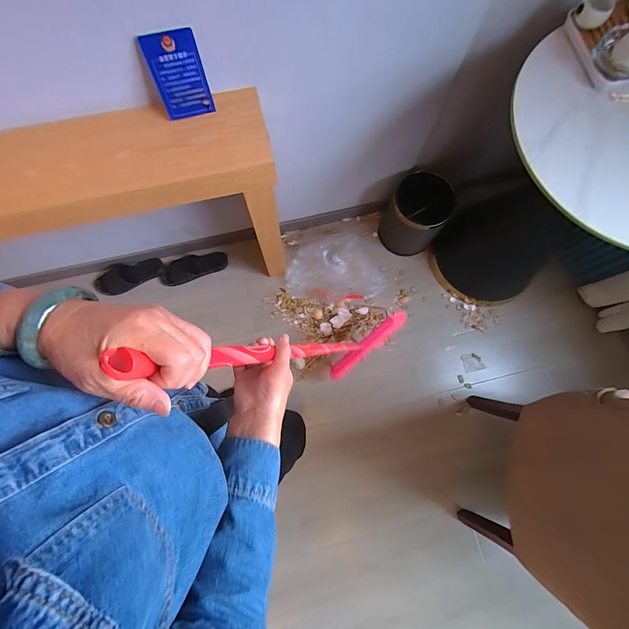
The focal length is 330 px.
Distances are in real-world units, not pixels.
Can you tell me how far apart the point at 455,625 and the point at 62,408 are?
4.131 feet

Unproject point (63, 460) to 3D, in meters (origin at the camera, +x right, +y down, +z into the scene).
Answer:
(-0.156, 0.091, 0.207)

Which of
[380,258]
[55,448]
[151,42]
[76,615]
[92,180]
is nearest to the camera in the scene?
[76,615]

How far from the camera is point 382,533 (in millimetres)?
1087

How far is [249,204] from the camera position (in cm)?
83.4

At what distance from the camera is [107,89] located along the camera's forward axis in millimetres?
708

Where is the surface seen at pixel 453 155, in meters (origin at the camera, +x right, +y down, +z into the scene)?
(0.451, -0.515, 1.078)

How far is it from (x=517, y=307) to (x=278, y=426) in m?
1.119

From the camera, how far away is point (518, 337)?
1.178 meters

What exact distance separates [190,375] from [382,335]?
0.880 meters

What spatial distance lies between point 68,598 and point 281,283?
3.947 ft

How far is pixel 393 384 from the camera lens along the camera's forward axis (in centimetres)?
120.9

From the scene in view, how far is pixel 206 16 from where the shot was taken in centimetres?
58.5

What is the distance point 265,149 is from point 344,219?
689 millimetres

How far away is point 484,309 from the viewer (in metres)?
1.222

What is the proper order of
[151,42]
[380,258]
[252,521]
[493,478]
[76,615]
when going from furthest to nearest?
1. [380,258]
2. [493,478]
3. [151,42]
4. [252,521]
5. [76,615]

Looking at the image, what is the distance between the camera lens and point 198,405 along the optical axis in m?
0.464

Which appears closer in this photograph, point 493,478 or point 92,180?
point 92,180

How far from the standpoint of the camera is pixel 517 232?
1.112 metres

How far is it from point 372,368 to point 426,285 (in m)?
0.385

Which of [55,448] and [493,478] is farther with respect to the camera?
[493,478]

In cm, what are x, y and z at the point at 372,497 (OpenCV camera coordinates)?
(19.8, 62.5, 113.7)
